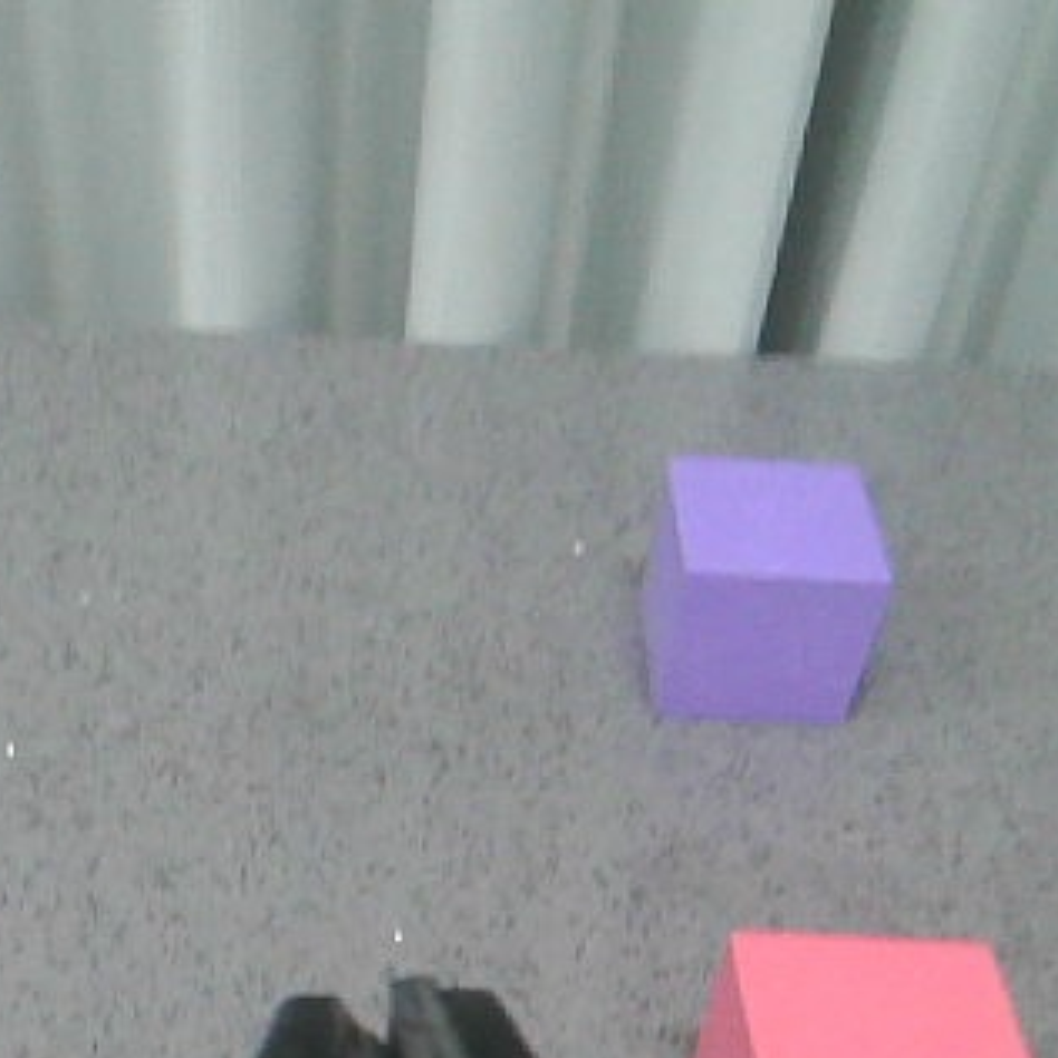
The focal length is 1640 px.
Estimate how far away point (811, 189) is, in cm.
67.1
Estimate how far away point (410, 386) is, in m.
0.658
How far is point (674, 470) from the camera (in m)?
0.518
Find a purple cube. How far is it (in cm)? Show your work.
Position in the image: (768, 570)
Edge pixels: (763, 722), (772, 461)
Size in pixels = sqrt((772 - 763)**2 + (722 - 461)**2) = 261 px
Real size ~ 8.2 cm
Depth = focal length * real size / size in pixels = 1640 * 8.2 / 261 = 51.5 cm
